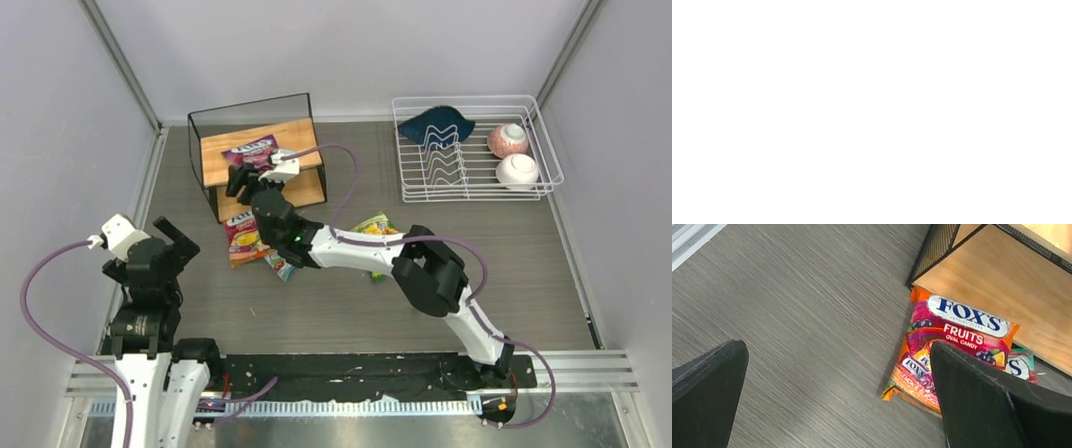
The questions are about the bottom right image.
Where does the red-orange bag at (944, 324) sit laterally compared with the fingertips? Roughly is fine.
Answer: right by 12 cm
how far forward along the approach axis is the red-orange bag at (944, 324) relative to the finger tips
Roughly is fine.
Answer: 14 cm
